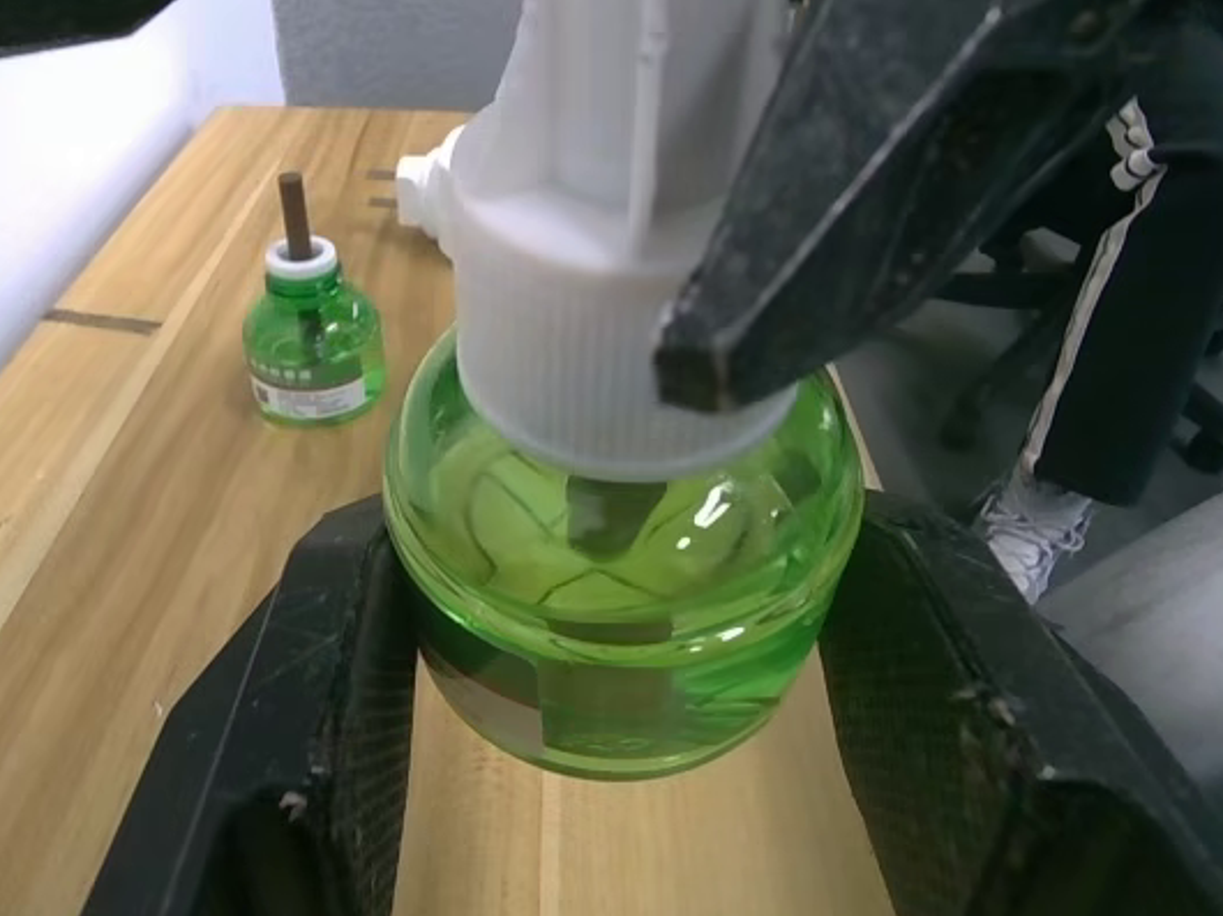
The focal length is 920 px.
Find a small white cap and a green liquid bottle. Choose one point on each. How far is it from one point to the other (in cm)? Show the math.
Small white cap: at (324, 254), depth ~ 27.8 cm
Green liquid bottle: at (617, 628), depth ~ 7.0 cm
Gap in the image plane ~ 9.9 cm
Depth gap = 27.8 - 7.0 = 20.8 cm
Total distance = sqrt(gap in the image plane**2 + depth gap**2) = sqrt(9.9**2 + 20.8**2) = 23.0 cm
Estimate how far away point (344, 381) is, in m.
0.290
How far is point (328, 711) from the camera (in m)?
0.062
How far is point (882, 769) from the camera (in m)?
0.074
